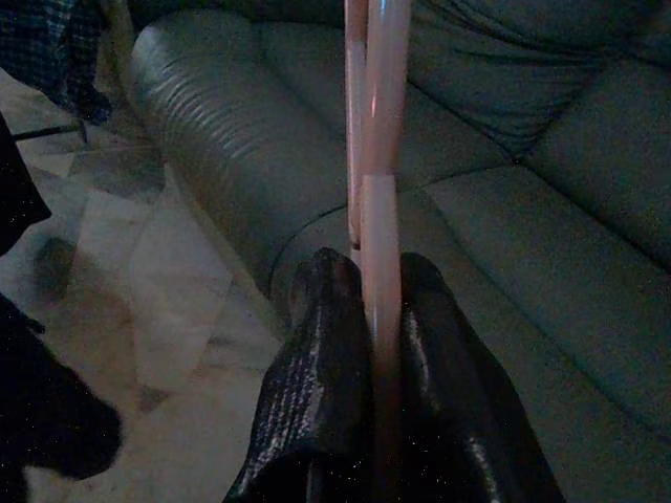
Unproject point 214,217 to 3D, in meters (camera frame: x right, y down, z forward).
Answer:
(-0.175, -0.040, 0.608)

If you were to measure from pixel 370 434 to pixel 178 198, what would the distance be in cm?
107.9

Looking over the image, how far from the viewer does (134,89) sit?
0.749 metres

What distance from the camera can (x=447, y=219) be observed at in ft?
1.884

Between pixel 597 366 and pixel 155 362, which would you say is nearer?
pixel 597 366

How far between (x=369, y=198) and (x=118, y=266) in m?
0.950

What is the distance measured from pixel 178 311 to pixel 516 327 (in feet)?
2.155

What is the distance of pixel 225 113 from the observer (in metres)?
0.604

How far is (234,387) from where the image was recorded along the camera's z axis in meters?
0.793

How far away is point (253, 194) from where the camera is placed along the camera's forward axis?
546 mm

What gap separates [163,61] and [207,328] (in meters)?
0.499

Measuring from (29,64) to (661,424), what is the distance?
35.41 inches

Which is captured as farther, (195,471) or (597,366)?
(195,471)

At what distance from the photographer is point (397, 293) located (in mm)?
72

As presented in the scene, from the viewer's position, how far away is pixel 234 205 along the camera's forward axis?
564 millimetres

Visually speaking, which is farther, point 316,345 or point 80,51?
point 80,51

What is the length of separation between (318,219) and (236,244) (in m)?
0.141

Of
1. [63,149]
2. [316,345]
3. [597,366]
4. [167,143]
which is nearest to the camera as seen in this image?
[316,345]

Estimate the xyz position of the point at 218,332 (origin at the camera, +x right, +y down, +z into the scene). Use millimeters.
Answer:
(-236, 177, 851)

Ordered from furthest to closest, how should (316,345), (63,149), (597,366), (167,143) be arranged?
(63,149)
(167,143)
(597,366)
(316,345)

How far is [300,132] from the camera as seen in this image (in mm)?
593

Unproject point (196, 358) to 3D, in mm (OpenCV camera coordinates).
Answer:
(-269, 220, 814)

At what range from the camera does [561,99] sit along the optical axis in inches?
30.11
